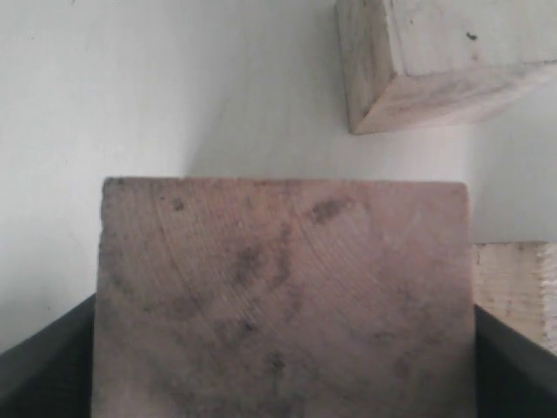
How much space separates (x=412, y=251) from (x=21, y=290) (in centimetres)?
15.5

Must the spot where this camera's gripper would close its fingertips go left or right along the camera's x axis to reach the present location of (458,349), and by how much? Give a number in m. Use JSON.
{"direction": "right", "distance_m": 0.031}

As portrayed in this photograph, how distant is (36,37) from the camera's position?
184 mm

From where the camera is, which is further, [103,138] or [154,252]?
[103,138]

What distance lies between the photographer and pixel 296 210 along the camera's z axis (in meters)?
0.079

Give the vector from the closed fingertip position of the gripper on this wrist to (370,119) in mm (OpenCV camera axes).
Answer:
(33, -61, 39)

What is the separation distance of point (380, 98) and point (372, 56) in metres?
0.014

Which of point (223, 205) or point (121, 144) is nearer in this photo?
point (223, 205)

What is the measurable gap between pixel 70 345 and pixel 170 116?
11.9 centimetres

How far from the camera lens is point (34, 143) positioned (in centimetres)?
17.7

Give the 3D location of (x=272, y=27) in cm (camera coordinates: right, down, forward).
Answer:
(-0.2, -7.1, 18.7)

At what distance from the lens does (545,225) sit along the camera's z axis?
177 millimetres

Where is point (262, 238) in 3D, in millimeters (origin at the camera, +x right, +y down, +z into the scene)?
(-3, 8, 78)

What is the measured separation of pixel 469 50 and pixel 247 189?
8.4 cm

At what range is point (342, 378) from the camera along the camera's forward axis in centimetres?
7.4

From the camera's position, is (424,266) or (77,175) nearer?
(424,266)

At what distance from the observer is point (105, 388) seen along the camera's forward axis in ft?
0.246

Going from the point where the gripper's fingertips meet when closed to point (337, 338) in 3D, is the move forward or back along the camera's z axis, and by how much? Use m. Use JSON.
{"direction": "back", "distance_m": 0.044}

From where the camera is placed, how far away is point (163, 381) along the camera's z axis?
0.074 meters

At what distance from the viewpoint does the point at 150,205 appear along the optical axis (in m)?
0.078

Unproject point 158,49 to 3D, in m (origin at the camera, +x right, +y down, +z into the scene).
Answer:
(-0.050, -0.061, 0.184)

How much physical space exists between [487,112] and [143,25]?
5.77 inches

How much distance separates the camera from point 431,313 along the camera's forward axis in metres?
0.079

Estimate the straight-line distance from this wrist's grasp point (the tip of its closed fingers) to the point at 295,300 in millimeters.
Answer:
46

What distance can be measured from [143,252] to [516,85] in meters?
0.128
